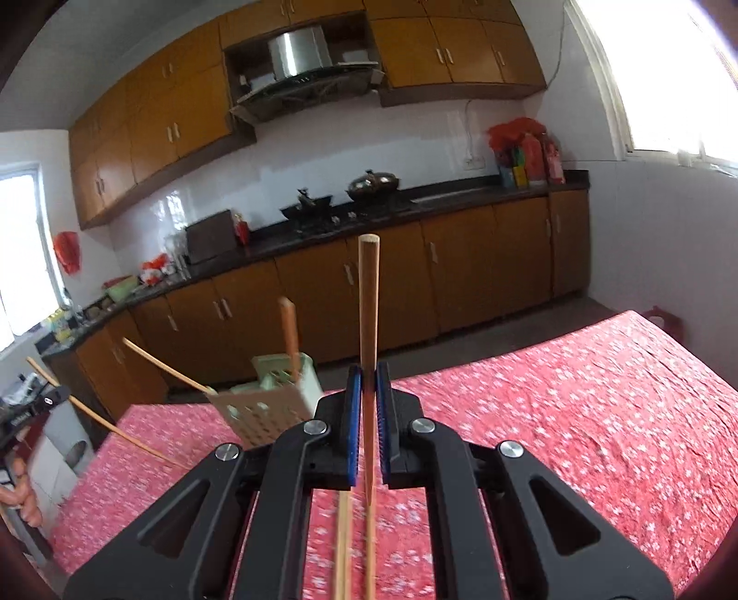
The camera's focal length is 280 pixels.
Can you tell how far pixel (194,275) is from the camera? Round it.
1.4 m or so.
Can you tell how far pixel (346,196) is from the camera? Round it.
1.8 m or so.
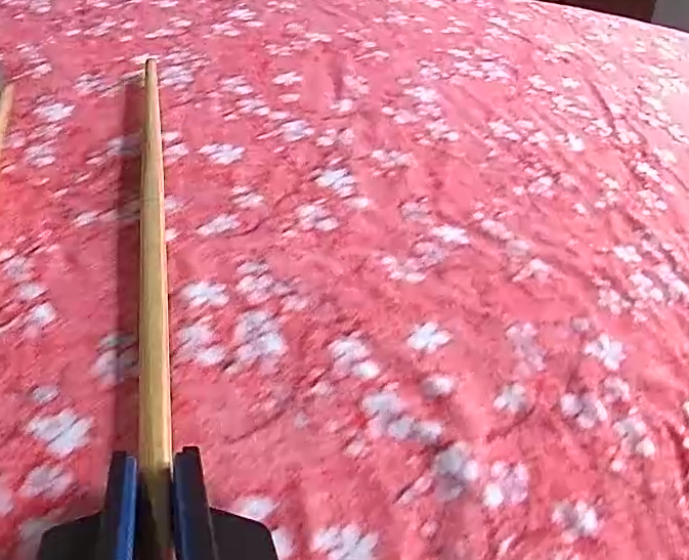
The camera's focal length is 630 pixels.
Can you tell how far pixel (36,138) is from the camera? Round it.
0.2 m or so.
